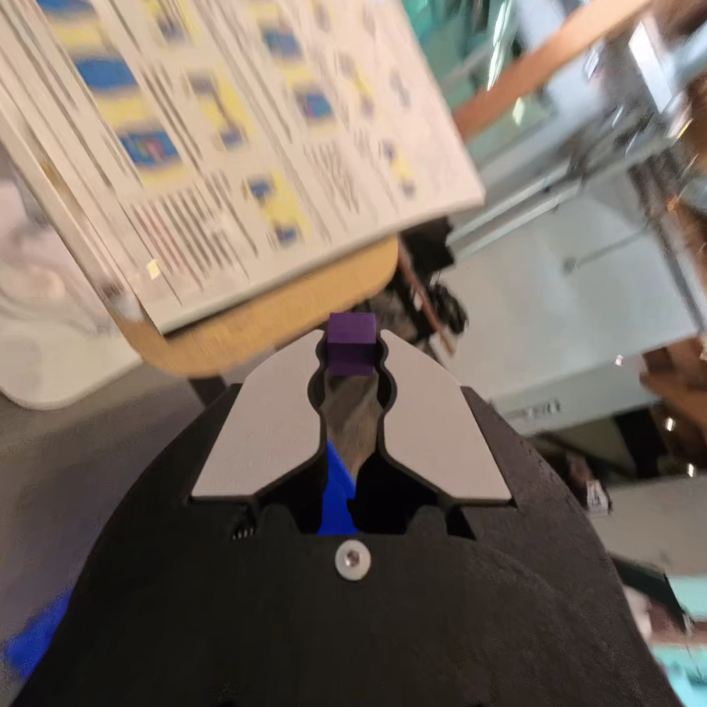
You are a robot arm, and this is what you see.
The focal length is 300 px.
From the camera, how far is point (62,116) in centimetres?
19.9
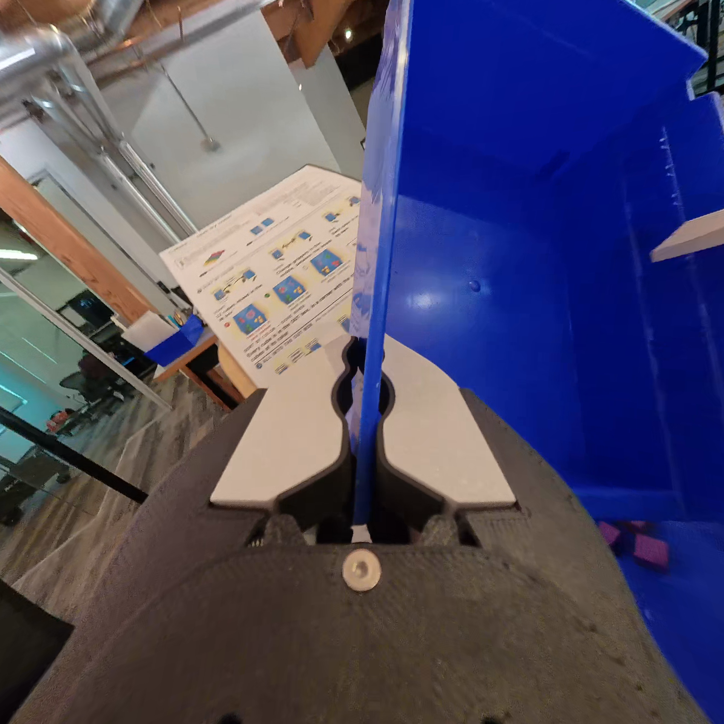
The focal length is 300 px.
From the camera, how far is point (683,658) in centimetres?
22.5
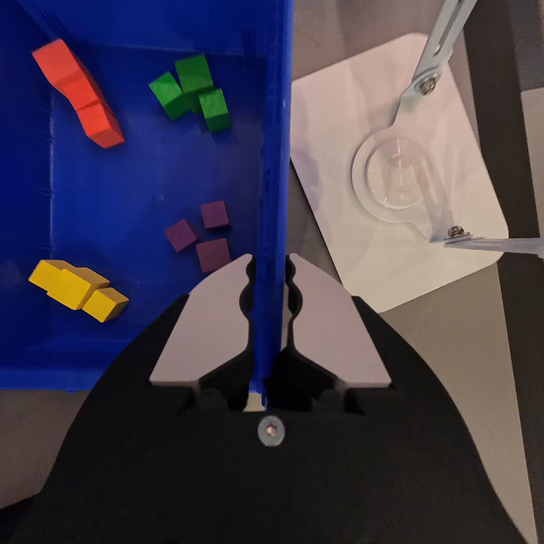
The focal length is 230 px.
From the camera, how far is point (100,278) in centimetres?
19.8
